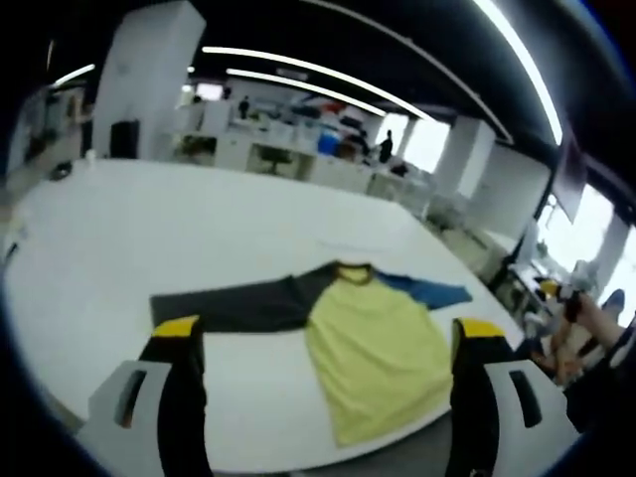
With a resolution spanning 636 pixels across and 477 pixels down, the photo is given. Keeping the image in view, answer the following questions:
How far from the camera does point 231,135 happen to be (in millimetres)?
2003

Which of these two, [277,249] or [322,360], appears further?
[277,249]

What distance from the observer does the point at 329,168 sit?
250.4 cm

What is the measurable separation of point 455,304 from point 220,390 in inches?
27.27

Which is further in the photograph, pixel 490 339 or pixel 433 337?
pixel 433 337

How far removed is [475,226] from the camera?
13.798 feet

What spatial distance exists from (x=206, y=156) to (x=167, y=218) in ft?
11.27

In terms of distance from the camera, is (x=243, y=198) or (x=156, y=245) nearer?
(x=156, y=245)

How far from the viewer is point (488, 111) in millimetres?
2693

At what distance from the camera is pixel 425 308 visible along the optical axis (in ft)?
1.66

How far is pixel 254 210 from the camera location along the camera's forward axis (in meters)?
0.73

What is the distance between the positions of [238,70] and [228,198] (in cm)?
641.3

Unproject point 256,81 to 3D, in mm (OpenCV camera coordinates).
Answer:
(-2221, -4818, 5268)

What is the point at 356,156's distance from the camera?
2.80m

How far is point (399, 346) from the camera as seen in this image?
38.9cm

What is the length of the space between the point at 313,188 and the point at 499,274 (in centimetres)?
116.1

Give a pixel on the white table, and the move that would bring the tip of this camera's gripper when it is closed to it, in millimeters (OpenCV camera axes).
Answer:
(149, 228), offset (-499, -62, 321)

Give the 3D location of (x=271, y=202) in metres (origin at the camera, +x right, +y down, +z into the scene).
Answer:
(-0.219, -0.121, 0.830)
